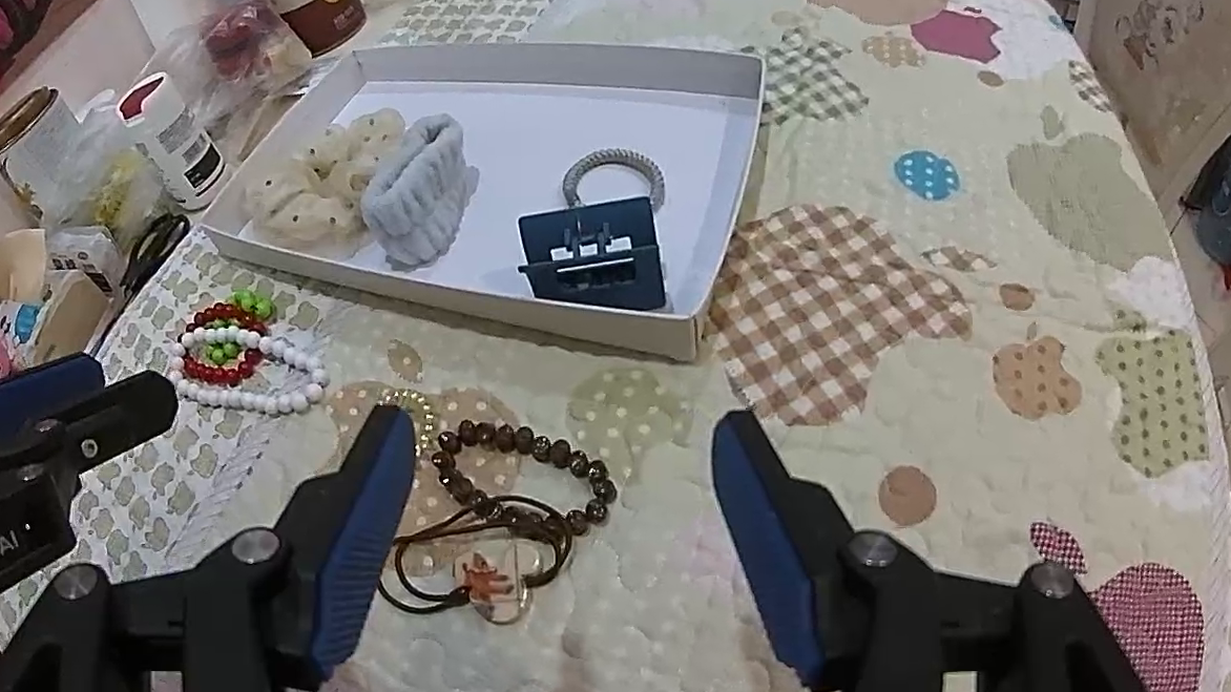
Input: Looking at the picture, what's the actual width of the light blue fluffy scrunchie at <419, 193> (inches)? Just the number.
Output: 3.1
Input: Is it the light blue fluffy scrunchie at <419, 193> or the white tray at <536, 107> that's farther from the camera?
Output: white tray
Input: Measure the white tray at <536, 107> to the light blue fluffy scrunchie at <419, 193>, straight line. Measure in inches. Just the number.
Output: 5.2
